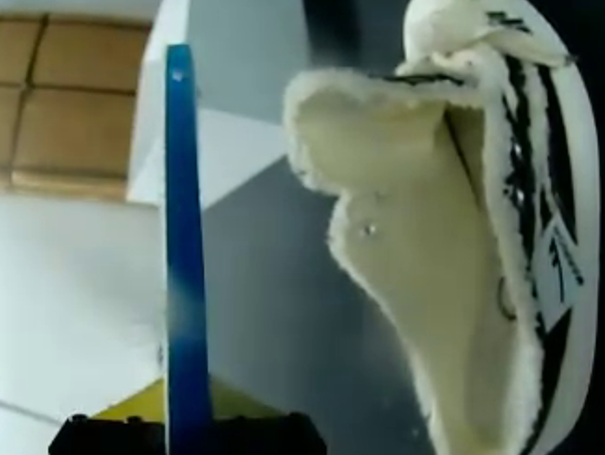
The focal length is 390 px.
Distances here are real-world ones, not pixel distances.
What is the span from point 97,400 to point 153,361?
276 millimetres

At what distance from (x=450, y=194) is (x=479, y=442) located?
4.69 inches

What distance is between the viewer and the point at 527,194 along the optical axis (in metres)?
0.122

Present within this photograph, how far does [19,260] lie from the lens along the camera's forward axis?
118.3 cm

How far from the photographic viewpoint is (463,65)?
0.454 ft

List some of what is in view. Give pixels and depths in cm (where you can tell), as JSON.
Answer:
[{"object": "insole", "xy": [184, 266]}, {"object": "cream-lined shoe", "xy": [468, 266], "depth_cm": 18.8}]

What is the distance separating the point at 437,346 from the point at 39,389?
151.7 centimetres

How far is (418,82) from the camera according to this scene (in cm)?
11.2

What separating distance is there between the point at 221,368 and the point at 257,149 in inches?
13.11

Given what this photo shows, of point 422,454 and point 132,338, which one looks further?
point 132,338

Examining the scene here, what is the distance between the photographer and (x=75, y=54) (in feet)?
4.164

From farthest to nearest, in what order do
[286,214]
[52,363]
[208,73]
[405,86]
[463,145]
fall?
[52,363] → [286,214] → [208,73] → [463,145] → [405,86]

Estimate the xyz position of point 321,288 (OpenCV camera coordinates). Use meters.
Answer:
(0.019, 0.055, 0.356)

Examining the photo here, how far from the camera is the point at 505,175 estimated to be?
109mm

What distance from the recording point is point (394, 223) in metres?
0.175

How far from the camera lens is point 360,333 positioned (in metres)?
0.301

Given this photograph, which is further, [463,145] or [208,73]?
[208,73]

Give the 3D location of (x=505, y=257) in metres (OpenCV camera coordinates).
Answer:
(0.065, 0.008, 0.112)
